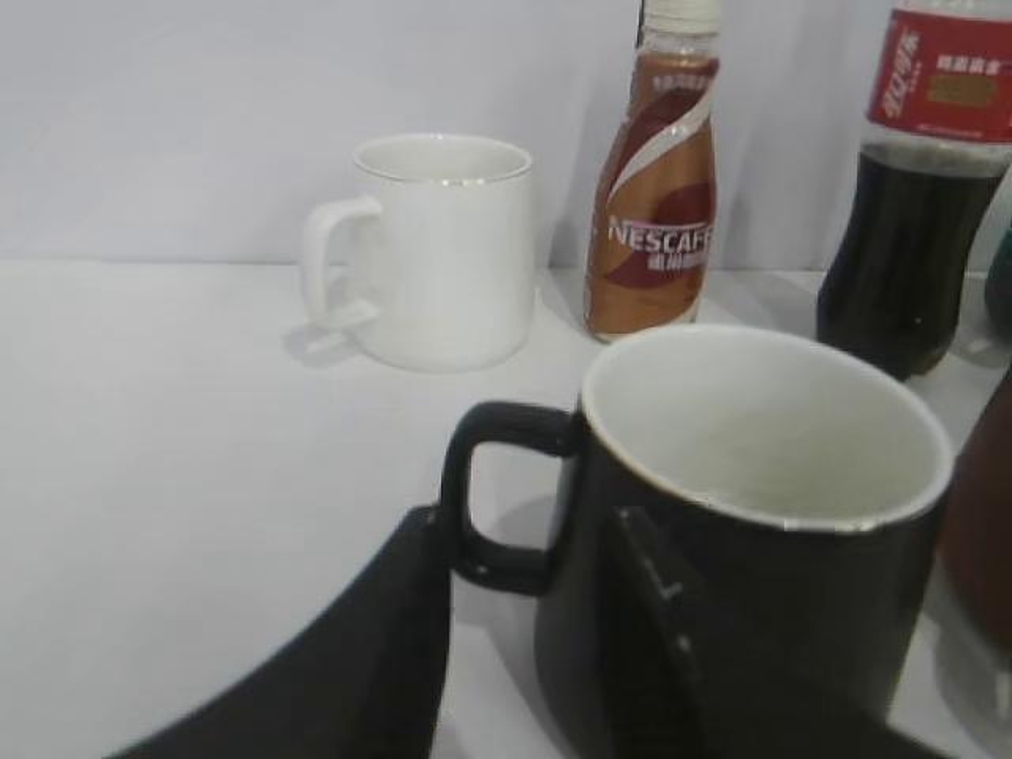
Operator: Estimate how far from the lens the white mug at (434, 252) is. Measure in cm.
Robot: Roughly 32.7 cm.
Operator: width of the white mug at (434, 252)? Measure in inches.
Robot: Looks like 4.2 in.
